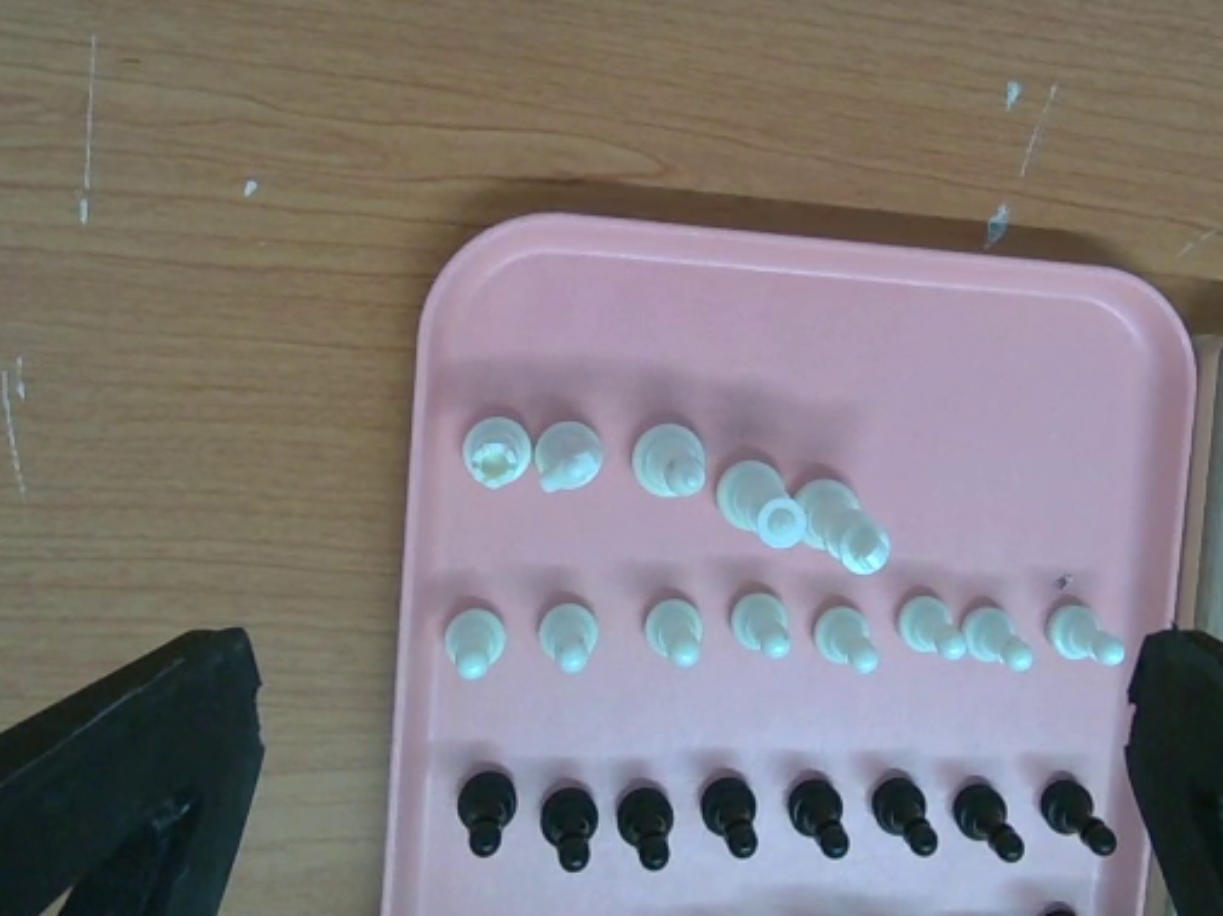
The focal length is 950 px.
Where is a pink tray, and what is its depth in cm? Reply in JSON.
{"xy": [1001, 403], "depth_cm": 27.7}
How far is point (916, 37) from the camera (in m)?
0.271
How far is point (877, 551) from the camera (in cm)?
23.0
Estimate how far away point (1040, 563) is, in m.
0.282
